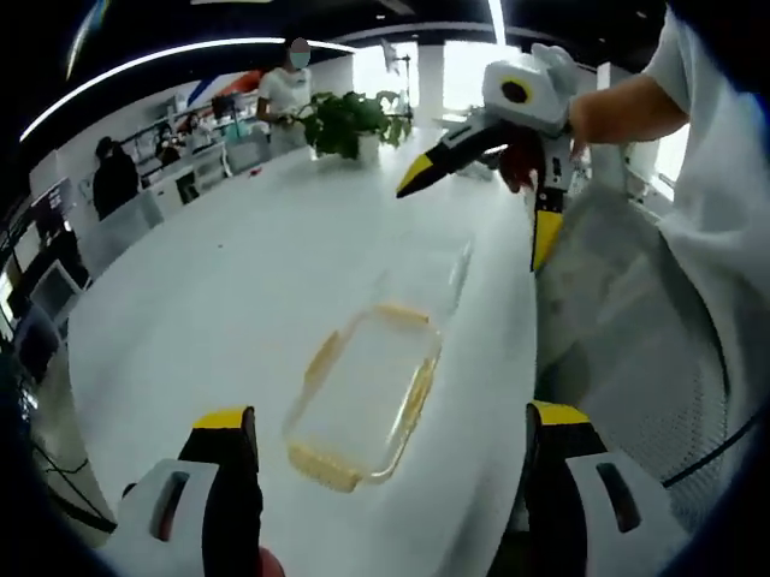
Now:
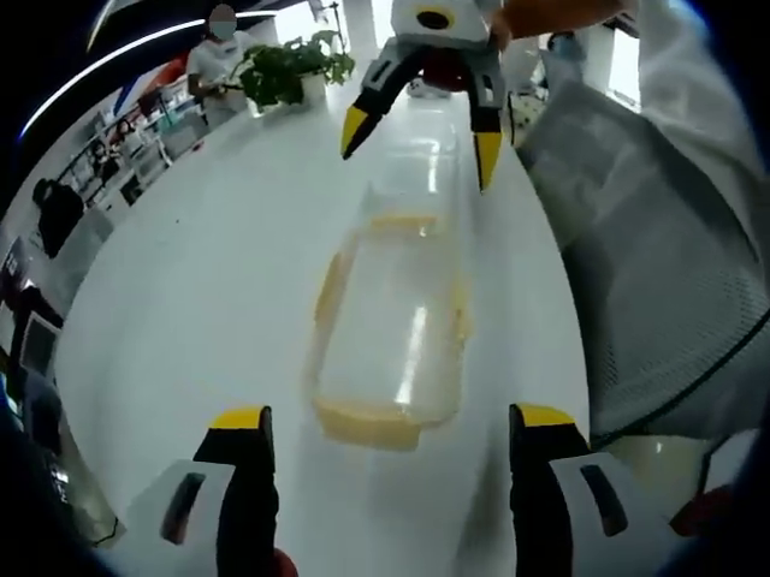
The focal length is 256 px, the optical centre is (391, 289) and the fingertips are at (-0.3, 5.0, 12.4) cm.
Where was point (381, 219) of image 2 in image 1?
[384, 307]
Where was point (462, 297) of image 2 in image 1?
[422, 394]
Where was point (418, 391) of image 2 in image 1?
[367, 451]
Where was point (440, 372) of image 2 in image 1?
[390, 441]
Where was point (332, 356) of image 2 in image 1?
[312, 408]
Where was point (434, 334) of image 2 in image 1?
[395, 414]
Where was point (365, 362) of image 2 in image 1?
[335, 419]
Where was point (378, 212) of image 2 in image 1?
[383, 299]
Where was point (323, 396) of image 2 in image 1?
[295, 434]
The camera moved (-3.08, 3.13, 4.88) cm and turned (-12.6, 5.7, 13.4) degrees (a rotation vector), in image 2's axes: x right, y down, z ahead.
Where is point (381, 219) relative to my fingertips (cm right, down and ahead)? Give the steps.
Same point in image 1: (384, 307)
Lens distortion: small
Without the rotation = (384, 307) rotated by (12.6, -5.7, -13.4) degrees = (356, 255)
Parallax in y = 255 − 219 = 36 px
Pixels from centre = 255 − 289 = -34 px
Depth = (focal length × move down − pixels from centre × move ahead) ÷ parallax = (256 × 3.13 − (-34) × 4.88) ÷ 36 = (801.28 − (-165.92)) ÷ 36 = 967.2 ÷ 36 = 26.9 cm
Right of the camera ≈ -1.1 cm
Down from the camera ≈ -7.6 cm
Offset = (right, down, depth) − fingertips = (-1.1, -7.6, 26.9) − (-0.3, 5.0, 12.4) = (-0.8, -12.6, 14.5) cm
Is that point where the fingertips would close? no
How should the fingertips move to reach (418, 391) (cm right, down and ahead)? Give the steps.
Same point in image 1: (367, 451)
Lens distortion: large, but it has little effect on this depth
Without the rotation = (367, 451) rotated by (12.6, -5.7, -13.4) degrees = (374, 386)
Parallax in x = 374 − 418 = -44 px
Pixels from centre = 374 − 391 = -17 px
Depth = (focal length × move right − pixels from centre × move ahead) ÷ parallax = (256 × (-3.08) − (-17) × 4.88) ÷ (-44) = (-788.48 − (-82.96)) ÷ (-44) = -705.52 ÷ (-44) = 16.0 cm
Right of the camera ≈ 1.7 cm
Down from the camera ≈ 6.8 cm
Offset = (right, down, depth) − fingertips = (1.7, 6.8, 16.0) − (-0.3, 5.0, 12.4) = (2.0, 1.8, 3.6) cm
Is that point where the fingertips would close? no
